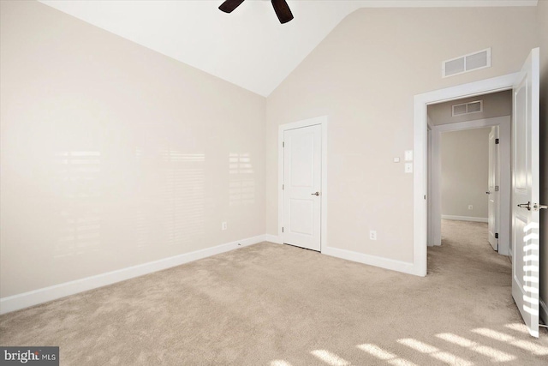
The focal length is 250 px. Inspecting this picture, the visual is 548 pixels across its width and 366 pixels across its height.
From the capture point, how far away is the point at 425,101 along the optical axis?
297cm

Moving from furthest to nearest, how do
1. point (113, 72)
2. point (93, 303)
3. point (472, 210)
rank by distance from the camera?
point (472, 210) → point (113, 72) → point (93, 303)

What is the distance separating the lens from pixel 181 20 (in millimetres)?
2969

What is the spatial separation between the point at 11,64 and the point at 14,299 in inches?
82.7

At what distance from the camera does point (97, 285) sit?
107 inches

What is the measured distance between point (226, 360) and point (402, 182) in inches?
107

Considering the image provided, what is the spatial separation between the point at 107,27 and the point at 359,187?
11.8 feet

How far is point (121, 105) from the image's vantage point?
115 inches

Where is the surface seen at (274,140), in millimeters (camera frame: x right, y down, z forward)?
(8, -786, 4617)

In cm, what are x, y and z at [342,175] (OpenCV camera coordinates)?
(101, -11, 371)

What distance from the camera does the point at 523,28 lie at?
2.42 m

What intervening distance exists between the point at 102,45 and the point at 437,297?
4362 millimetres

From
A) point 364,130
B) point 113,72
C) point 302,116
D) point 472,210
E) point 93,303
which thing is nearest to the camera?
point 93,303

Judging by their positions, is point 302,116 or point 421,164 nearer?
point 421,164

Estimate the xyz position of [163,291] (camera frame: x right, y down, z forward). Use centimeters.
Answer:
(-115, 112, 262)

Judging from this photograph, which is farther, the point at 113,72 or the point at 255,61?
the point at 255,61

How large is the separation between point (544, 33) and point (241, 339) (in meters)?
3.51

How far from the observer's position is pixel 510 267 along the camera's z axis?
10.7 ft

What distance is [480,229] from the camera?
5.79m

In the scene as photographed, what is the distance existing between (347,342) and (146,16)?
12.1ft

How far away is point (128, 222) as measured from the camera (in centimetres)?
297

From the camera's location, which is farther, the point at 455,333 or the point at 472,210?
the point at 472,210

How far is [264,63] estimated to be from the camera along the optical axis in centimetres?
402
